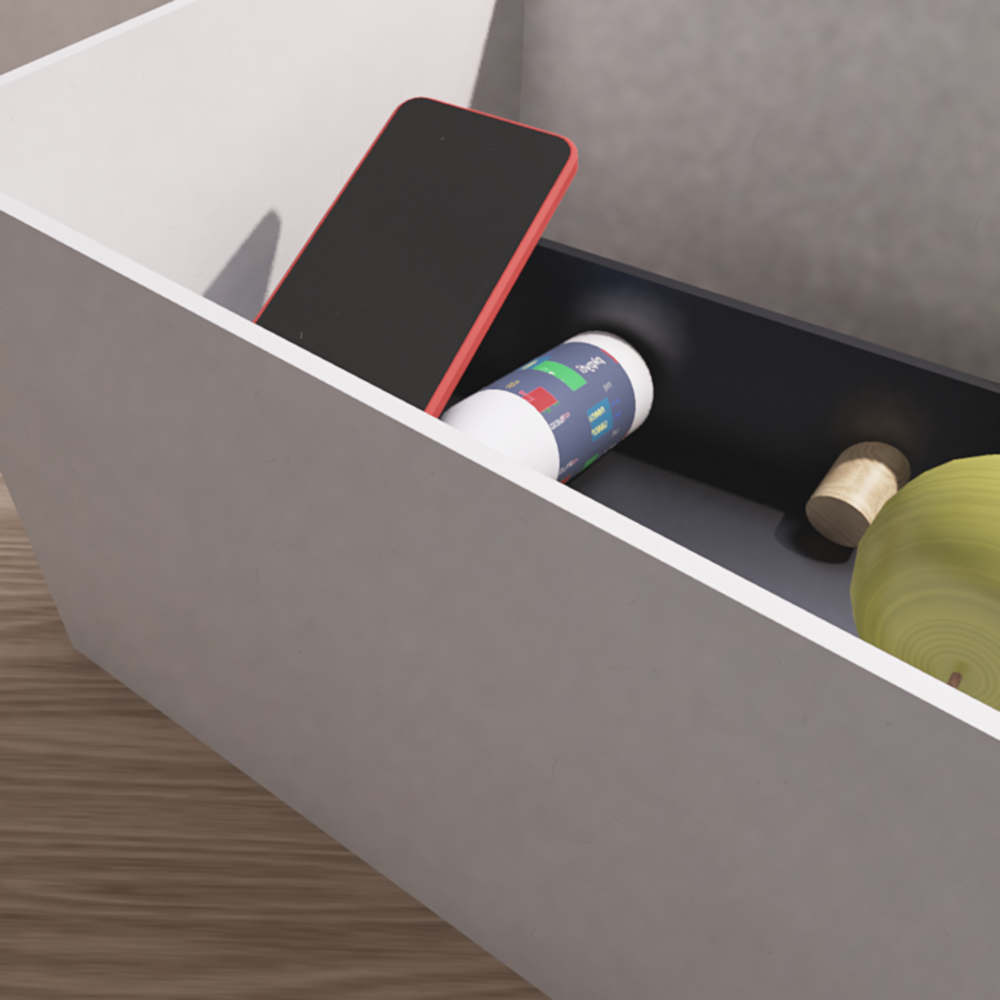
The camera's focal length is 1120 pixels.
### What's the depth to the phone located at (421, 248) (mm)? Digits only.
359

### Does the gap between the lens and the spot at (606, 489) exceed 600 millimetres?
no

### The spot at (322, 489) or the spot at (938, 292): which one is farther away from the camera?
spot at (938, 292)

